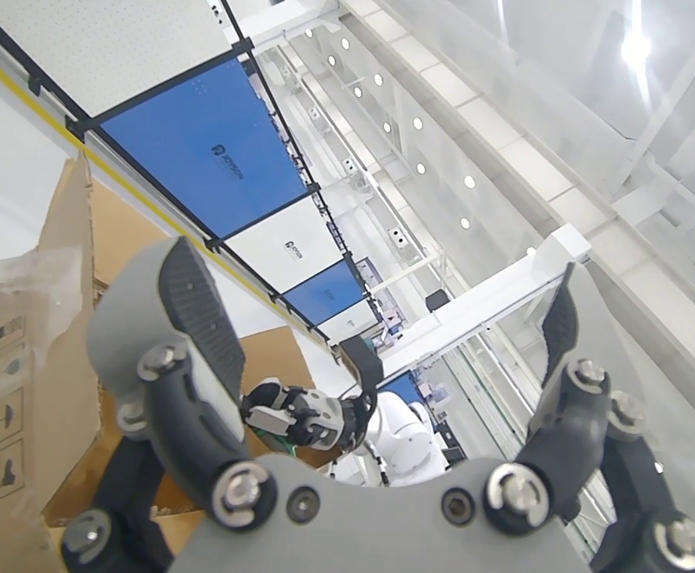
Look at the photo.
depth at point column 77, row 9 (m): 1.71
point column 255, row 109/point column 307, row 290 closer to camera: point column 255, row 109
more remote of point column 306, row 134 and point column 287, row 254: point column 306, row 134
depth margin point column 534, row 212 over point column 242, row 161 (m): 2.77
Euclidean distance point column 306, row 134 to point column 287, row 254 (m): 4.78
